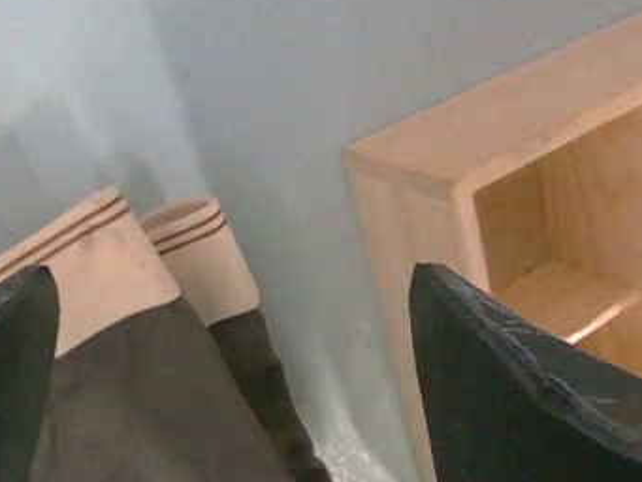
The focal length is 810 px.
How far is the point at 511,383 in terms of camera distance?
3.98 inches

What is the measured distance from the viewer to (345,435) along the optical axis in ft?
0.97

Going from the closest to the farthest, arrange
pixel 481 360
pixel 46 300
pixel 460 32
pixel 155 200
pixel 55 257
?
pixel 481 360
pixel 46 300
pixel 55 257
pixel 155 200
pixel 460 32

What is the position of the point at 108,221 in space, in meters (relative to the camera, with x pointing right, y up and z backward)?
(-0.055, 0.005, -0.204)

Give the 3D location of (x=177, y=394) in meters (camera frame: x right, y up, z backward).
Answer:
(-0.042, -0.044, -0.233)

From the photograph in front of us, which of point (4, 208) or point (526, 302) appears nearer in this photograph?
point (4, 208)

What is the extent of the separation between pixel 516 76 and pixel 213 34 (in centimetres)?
11.4

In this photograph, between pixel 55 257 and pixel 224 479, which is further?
pixel 224 479

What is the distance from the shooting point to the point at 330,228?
26.8cm

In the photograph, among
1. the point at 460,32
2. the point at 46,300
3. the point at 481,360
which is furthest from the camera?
the point at 460,32

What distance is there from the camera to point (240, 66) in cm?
23.5

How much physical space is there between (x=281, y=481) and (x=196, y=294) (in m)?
0.07

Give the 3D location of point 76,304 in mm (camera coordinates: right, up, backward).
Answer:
(-64, -16, -208)

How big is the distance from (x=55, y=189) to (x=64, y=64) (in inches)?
1.33

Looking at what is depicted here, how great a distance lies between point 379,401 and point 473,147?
108 millimetres

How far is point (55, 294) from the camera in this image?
148mm

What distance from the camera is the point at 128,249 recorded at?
0.21 m

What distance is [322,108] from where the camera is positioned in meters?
0.26

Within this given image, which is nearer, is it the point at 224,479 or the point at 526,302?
the point at 224,479

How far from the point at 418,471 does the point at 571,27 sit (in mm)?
175

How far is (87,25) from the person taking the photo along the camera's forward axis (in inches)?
8.20

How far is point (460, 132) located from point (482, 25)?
0.05 metres

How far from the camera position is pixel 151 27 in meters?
0.22
